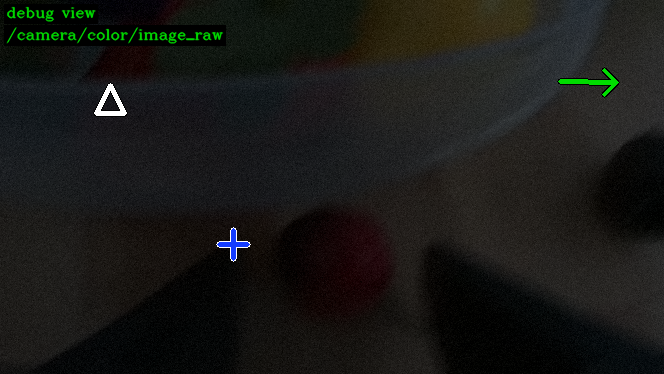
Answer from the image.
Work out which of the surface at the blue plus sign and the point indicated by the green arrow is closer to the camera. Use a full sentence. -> When the surface at the blue plus sign and the point indicated by the green arrow are compared by distance to the camera, the closer is the surface at the blue plus sign.
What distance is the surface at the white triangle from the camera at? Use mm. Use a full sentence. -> From the lens, the surface at the white triangle is about 65 mm away.
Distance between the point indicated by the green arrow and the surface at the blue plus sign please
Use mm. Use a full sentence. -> The point indicated by the green arrow and the surface at the blue plus sign sit about 123 mm from each other.
